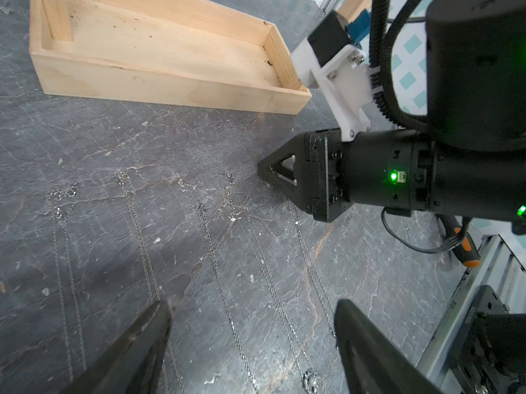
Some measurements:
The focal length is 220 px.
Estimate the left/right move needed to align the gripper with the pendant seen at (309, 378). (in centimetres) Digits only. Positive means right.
+5.2
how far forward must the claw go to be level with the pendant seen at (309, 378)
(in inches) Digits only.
1.5
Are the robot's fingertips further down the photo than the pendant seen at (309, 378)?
no
